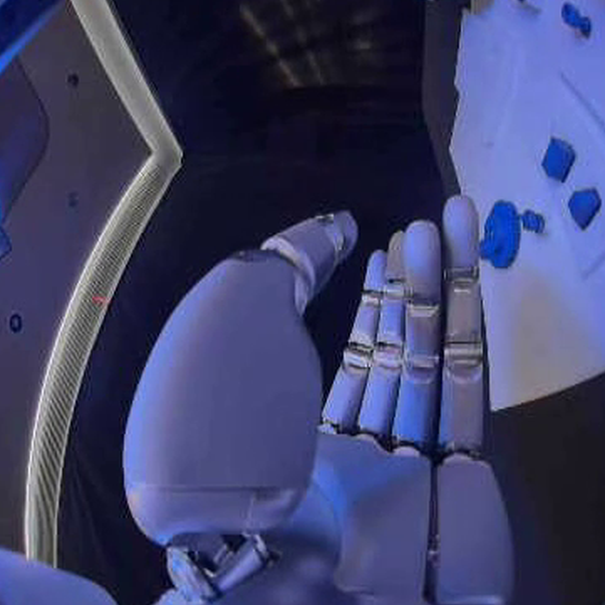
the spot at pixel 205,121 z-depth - 52.6 in
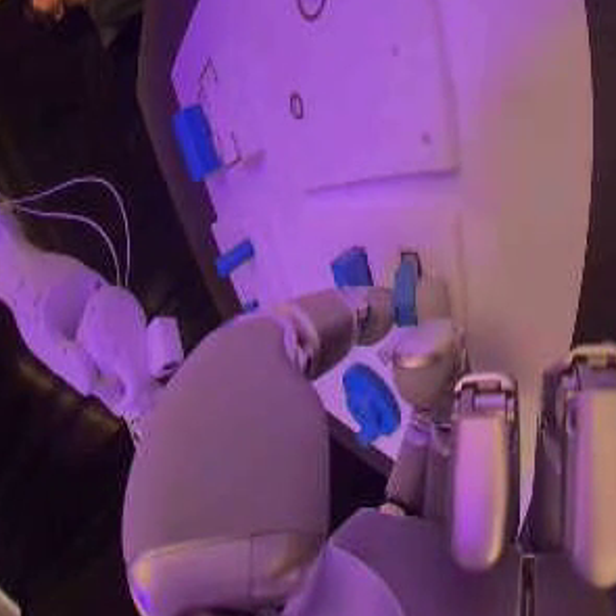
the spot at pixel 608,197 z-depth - 2.2 in
